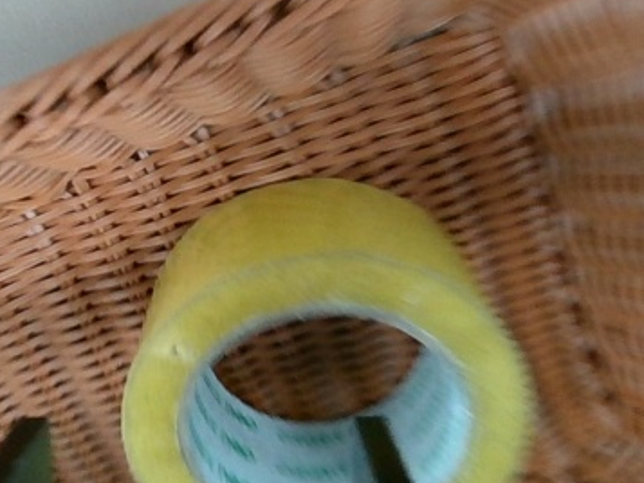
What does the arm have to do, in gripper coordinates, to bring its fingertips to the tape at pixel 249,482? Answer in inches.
0.5 in right, 1.3 in down, 1.7 in forward

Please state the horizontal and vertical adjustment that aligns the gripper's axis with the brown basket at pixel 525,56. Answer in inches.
3.6 in right, 3.7 in up

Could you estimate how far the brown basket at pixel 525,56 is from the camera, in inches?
8.0 in

